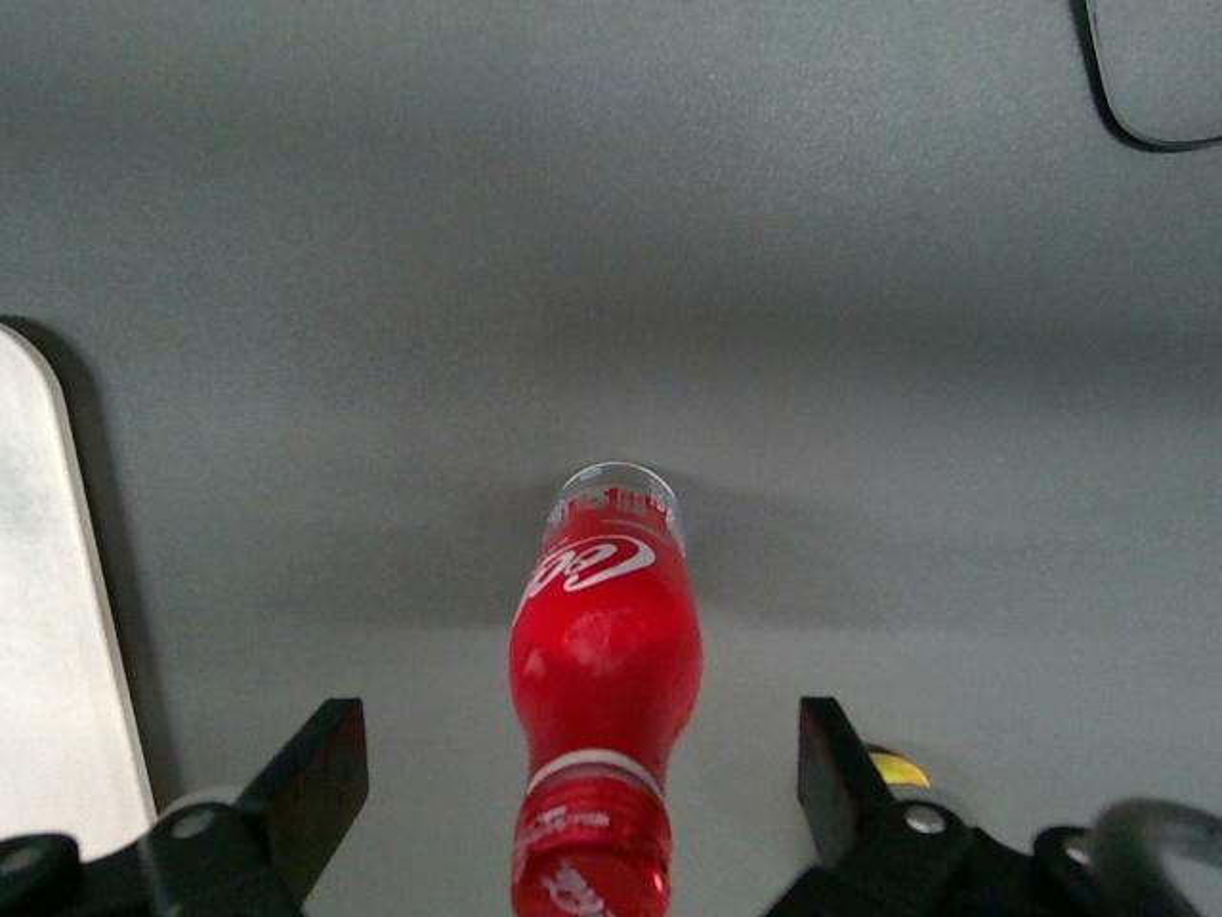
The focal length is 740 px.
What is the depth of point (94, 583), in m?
0.30
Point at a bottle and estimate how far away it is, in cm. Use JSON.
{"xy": [604, 644], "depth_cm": 15.9}
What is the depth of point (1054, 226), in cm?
26.3
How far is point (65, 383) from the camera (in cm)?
28.1
